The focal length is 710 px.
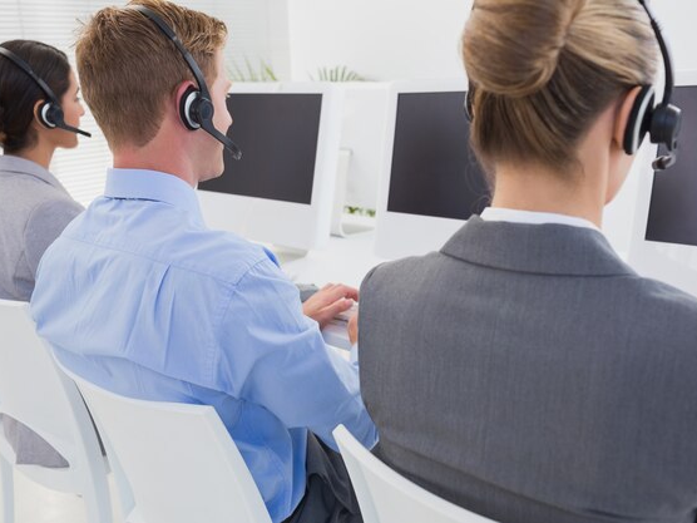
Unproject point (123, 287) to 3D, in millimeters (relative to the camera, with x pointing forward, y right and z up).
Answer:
(992, -314, -37)

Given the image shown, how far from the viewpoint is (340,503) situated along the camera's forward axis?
1.17m

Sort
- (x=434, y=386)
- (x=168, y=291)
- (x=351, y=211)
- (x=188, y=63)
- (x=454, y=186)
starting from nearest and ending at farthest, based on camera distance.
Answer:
(x=434, y=386), (x=168, y=291), (x=188, y=63), (x=454, y=186), (x=351, y=211)

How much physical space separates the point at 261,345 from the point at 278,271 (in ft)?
0.40

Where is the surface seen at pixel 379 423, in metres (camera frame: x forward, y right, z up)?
(0.80, 0.03, -0.18)

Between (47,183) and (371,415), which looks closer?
(371,415)

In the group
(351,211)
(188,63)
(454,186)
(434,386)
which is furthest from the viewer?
(351,211)

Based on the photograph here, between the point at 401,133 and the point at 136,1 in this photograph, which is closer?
the point at 136,1

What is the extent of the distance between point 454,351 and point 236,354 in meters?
0.35

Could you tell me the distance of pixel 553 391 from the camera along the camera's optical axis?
25.2 inches

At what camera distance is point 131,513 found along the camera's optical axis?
117 cm

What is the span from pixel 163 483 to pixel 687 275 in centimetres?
97

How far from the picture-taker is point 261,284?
0.94 m

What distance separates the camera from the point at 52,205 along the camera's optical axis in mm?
1588

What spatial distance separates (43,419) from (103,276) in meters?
0.50

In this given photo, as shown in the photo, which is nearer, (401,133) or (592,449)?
(592,449)

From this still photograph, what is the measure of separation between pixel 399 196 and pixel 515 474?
44.8 inches

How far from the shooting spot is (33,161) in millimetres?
1771

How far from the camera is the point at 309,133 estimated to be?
6.16 feet

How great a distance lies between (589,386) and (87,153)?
292cm

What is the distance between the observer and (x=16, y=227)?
5.07ft

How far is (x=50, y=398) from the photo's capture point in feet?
4.28

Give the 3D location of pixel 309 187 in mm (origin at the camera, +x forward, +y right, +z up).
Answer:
(1899, -105, 197)
